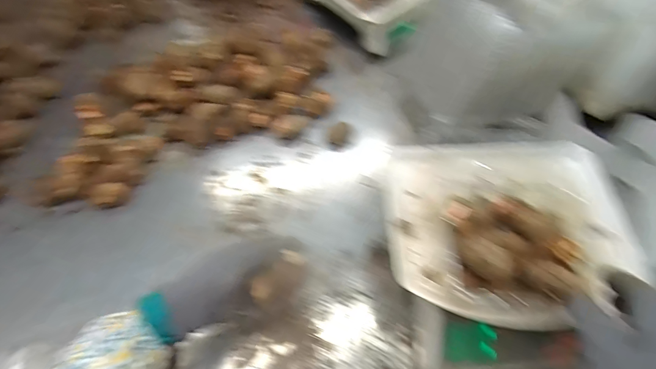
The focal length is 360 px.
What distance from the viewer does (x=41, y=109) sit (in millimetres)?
712

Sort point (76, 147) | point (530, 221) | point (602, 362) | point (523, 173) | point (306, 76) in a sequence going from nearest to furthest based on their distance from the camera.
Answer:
point (602, 362), point (530, 221), point (523, 173), point (76, 147), point (306, 76)

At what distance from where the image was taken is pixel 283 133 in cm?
66.0

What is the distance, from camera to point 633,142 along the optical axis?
673mm

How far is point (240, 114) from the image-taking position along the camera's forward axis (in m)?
0.636

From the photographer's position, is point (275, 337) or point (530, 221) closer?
point (530, 221)

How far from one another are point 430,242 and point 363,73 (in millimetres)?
485

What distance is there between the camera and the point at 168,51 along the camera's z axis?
748 mm

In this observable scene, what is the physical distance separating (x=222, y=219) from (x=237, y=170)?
0.308 ft

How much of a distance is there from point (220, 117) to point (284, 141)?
123mm

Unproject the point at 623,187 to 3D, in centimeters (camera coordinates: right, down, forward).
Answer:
(52.7, 0.6, 63.5)

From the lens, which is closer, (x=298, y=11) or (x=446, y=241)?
(x=446, y=241)

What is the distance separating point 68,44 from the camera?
0.808 m

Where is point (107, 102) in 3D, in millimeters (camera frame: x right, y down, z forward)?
(-416, -155, 672)

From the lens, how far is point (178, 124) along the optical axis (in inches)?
24.61

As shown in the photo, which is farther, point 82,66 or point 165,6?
point 165,6

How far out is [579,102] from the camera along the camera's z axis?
65.1 cm

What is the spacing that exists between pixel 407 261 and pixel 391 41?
517mm

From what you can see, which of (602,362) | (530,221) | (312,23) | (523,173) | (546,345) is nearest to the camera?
(602,362)

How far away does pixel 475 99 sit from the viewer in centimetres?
59.3

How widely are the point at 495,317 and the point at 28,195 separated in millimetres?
732

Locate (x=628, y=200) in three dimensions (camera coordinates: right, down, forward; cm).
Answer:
(52.0, 2.8, 61.7)

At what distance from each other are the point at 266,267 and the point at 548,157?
44.0cm
